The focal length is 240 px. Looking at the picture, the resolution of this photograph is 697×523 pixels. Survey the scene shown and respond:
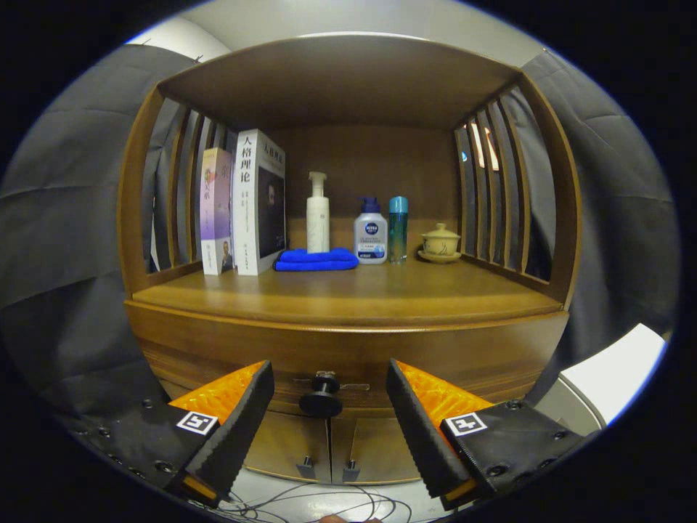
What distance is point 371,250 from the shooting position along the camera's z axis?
0.429 m

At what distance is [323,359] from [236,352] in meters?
0.084

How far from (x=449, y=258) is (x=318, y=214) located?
26.5 centimetres

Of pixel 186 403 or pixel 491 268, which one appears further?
pixel 491 268

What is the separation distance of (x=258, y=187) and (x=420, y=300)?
0.299 meters

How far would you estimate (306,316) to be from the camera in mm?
198

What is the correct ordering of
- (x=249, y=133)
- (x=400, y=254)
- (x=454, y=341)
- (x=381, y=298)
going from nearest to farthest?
(x=454, y=341) → (x=381, y=298) → (x=249, y=133) → (x=400, y=254)

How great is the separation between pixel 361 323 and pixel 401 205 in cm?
30.6

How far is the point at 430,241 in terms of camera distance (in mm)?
440

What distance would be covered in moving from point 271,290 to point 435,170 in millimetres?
476

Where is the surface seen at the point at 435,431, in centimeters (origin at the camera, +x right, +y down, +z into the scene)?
(3.5, 7.3, 6.3)

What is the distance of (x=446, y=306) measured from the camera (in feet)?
0.702

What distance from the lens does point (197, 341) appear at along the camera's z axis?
0.622 ft

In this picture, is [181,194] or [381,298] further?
[181,194]

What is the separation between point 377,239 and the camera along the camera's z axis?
42.6cm

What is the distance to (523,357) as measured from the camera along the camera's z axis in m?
0.181

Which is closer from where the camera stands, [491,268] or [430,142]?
[491,268]

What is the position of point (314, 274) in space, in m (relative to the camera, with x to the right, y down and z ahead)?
(-0.052, 0.022, 0.357)

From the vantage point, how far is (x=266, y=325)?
0.187 m

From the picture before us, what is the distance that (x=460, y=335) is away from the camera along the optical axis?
17.9 cm

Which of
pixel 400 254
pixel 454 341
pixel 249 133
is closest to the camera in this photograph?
pixel 454 341

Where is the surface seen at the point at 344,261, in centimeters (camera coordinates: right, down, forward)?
(-0.6, -0.1, 38.7)

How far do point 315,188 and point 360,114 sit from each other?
0.766ft
